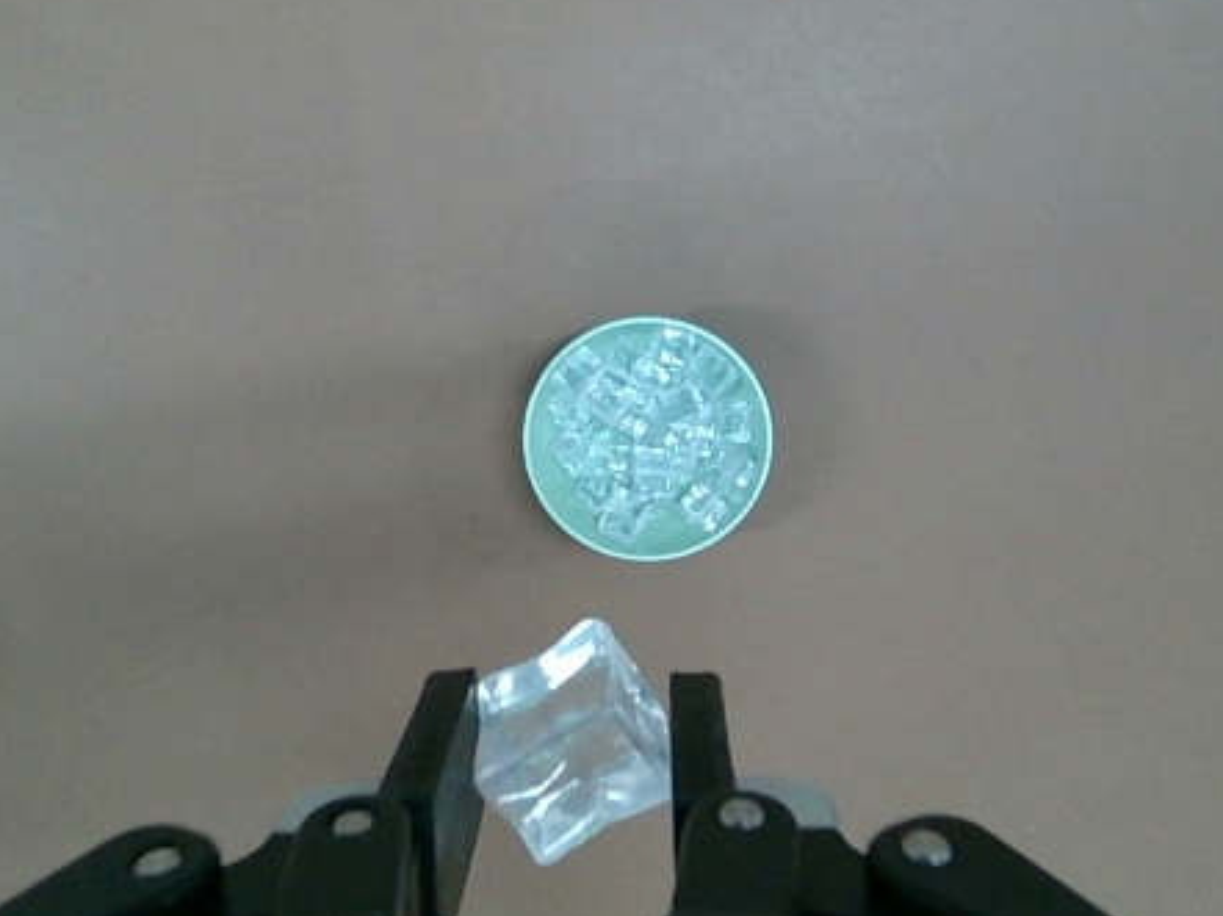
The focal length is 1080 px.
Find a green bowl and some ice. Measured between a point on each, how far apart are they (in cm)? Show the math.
Green bowl: pixel (670, 541), depth ~ 59.5 cm
Ice: pixel (571, 743), depth ~ 16.1 cm
Difference in the image plane ~ 5.7 cm
Depth difference = 59.5 - 16.1 = 43.4 cm
Distance = sqrt(difference in the image plane**2 + depth difference**2) = sqrt(5.7**2 + 43.4**2) = 43.8 cm
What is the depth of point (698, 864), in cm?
10.8
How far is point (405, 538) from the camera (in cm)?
64.1
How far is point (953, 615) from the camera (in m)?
0.645
